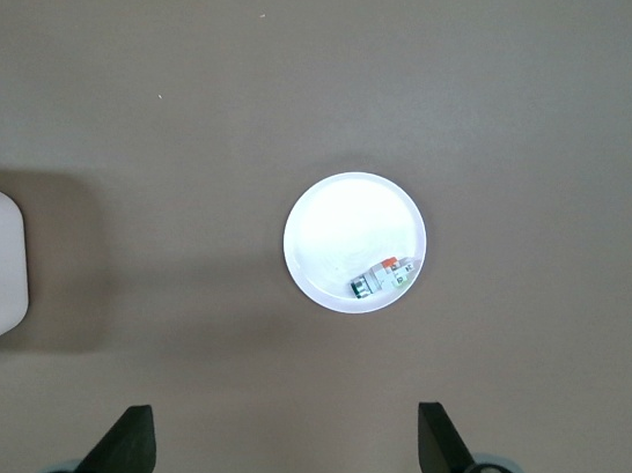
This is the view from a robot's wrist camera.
<question>width of the pale pink plate at (337, 230)?
a: 0.053 m b: 0.098 m c: 0.180 m</question>
<answer>c</answer>
